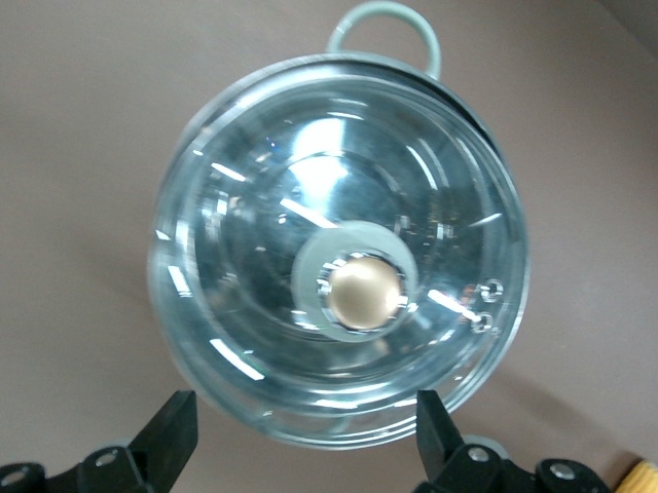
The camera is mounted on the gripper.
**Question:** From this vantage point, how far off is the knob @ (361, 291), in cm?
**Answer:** 19.0 cm

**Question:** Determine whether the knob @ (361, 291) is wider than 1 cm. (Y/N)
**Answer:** Y

